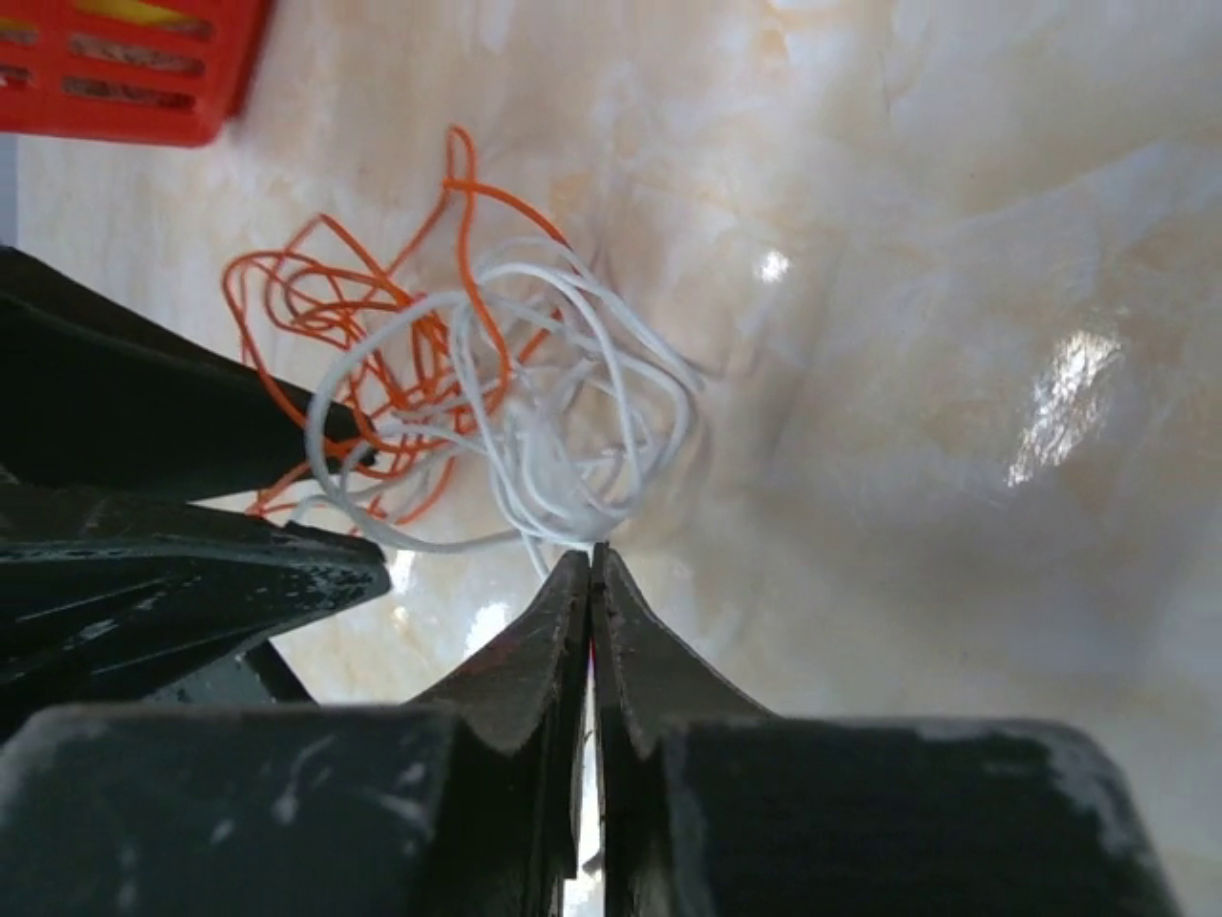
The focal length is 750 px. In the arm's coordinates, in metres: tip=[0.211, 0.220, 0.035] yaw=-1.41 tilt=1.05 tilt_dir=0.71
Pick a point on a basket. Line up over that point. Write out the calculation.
Basket: pixel (128, 71)
Spot straight below the gripper: (669, 552)
Offset right in the picture ≈ -0.194 m
Offset up in the picture ≈ 0.149 m
Picture right, in the arm's axes = (cos(yaw), sin(yaw)) = (cos(-1.41), sin(-1.41)) = (0.160, -0.987)
Picture up, in the arm's axes = (-sin(yaw), cos(yaw)) = (0.987, 0.160)
Move = offset right × picture right + offset up × picture up = -0.194 × (0.160, -0.987) + 0.149 × (0.987, 0.160) = (0.116, 0.215) m
New position = tip + move = (0.211, 0.220) + (0.116, 0.215) = (0.327, 0.435) m
Distance to move = √(0.116² + 0.215²) = 0.244 m
Already lined up (within 0.02 m)? 0.244 ≥ 0.02, so no
